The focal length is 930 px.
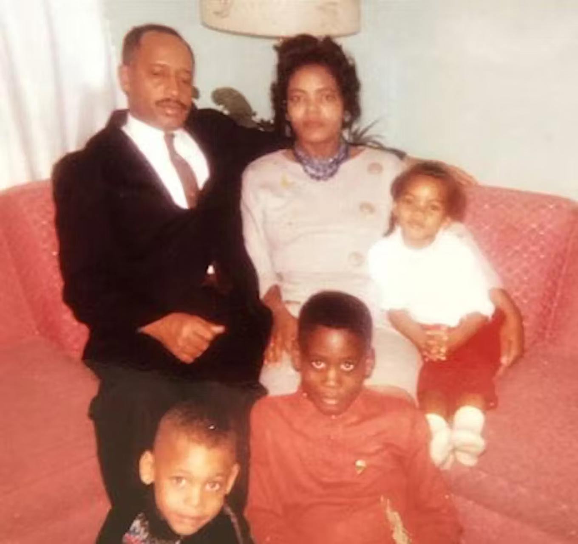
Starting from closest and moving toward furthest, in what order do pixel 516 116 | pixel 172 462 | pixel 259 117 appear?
pixel 172 462 < pixel 516 116 < pixel 259 117

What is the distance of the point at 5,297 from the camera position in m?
2.34

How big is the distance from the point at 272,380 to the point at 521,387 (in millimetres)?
579

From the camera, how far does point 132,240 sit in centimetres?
213

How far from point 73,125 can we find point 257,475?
151 cm

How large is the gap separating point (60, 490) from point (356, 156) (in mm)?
1034

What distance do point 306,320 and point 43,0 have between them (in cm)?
144

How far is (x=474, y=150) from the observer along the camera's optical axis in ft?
10.0

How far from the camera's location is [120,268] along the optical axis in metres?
2.11

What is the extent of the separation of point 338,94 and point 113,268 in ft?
2.18

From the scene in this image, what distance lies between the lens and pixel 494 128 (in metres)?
2.96

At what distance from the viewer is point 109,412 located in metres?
1.93

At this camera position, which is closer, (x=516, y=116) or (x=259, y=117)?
(x=516, y=116)

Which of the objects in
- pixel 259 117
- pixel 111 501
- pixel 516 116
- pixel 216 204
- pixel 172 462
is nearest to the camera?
pixel 172 462

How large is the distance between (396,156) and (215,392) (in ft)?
2.51

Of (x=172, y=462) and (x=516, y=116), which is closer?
(x=172, y=462)

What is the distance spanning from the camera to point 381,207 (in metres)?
2.21

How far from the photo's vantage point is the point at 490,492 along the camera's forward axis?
187 centimetres

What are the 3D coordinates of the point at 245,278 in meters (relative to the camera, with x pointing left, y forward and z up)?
(0.10, 2.23, -0.02)

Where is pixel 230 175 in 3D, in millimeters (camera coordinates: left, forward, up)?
(145, 2283, 239)

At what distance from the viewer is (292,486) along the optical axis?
1745 mm

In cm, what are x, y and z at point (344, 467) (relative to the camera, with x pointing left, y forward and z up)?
(-10, 174, -37)

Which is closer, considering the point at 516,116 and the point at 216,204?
the point at 216,204
